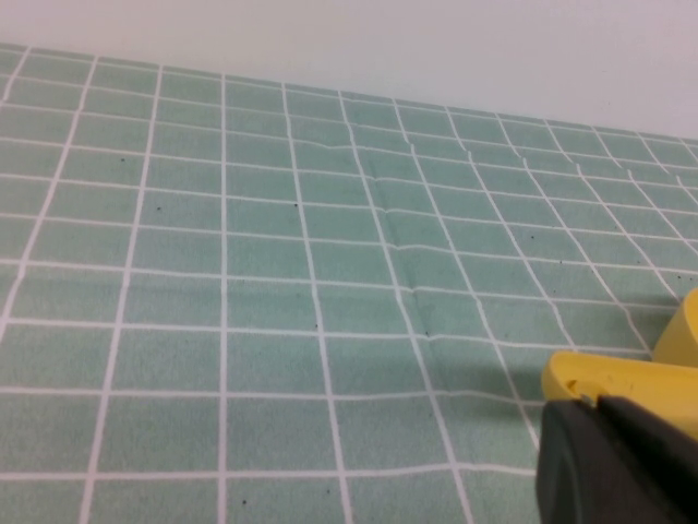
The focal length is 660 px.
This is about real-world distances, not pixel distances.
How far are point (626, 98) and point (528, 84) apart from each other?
10.1cm

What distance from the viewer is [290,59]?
1.818ft

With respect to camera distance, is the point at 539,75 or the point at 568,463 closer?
the point at 568,463

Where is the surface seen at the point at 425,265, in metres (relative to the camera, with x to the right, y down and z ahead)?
(0.049, -0.003, 0.395)

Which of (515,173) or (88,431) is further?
(515,173)

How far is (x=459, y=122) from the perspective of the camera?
1.869 feet

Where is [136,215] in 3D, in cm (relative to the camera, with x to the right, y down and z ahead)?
(-12.0, -3.2, 38.3)

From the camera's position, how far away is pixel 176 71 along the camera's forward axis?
1.773ft

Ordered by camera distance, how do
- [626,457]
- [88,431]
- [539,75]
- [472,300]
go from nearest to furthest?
[626,457], [88,431], [472,300], [539,75]

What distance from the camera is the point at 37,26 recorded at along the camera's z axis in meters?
0.516

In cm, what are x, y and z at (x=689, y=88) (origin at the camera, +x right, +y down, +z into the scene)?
(32.5, -17.1, 62.5)

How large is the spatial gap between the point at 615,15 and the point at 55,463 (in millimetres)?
546

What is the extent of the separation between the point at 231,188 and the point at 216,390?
0.167 m

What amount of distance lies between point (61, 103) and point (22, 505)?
0.316 m

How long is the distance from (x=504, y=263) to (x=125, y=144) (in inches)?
10.20

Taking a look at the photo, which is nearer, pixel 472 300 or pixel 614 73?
pixel 472 300

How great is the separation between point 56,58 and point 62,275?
0.263 metres

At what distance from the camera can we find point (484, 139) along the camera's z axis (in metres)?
0.553

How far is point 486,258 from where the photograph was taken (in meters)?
0.412

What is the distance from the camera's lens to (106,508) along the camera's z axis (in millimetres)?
244

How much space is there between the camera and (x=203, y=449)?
0.270 meters

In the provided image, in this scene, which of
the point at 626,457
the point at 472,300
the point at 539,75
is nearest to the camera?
the point at 626,457

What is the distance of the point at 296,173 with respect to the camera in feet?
1.486
